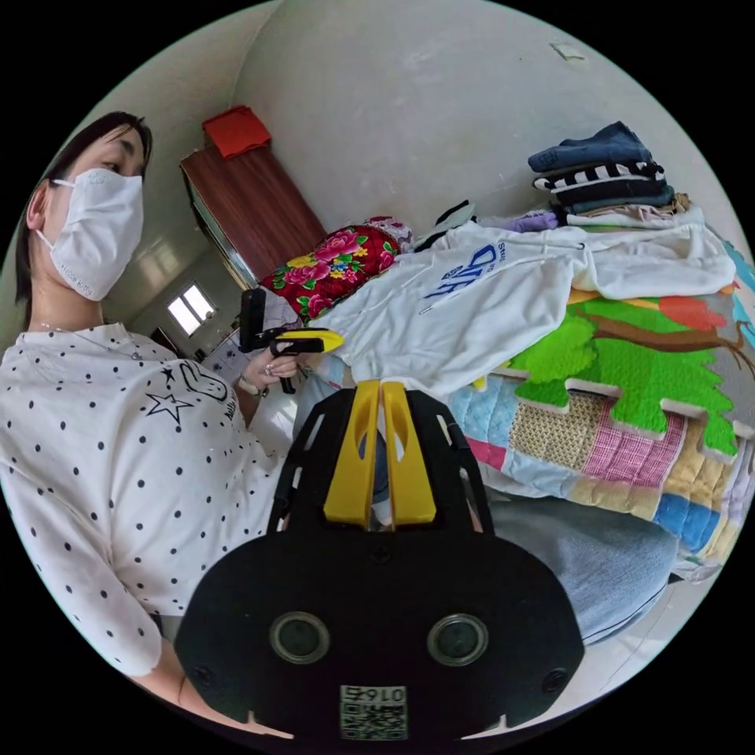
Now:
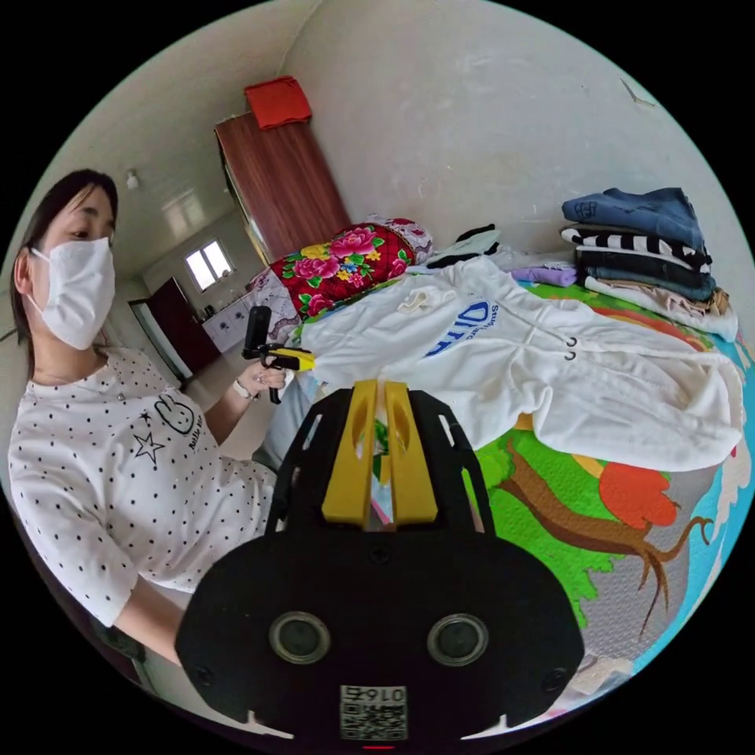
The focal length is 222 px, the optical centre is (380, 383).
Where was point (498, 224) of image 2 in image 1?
[471, 199]
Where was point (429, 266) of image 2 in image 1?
[416, 250]
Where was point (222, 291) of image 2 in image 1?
[208, 333]
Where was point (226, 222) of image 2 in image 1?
[201, 264]
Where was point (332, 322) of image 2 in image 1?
[339, 310]
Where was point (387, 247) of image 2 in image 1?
[372, 242]
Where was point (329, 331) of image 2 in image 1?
[338, 318]
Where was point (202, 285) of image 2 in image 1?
[188, 331]
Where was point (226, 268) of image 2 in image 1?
[209, 310]
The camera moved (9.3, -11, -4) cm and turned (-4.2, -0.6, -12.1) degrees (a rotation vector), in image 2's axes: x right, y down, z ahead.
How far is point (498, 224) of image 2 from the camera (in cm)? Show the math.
In image 1: (471, 199)
Lens distortion: too large to triangulate
Estimated depth ≈ 76.5 cm
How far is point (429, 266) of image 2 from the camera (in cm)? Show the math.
In image 1: (416, 250)
Lens distortion: too large to triangulate
Estimated depth ≈ 94.3 cm
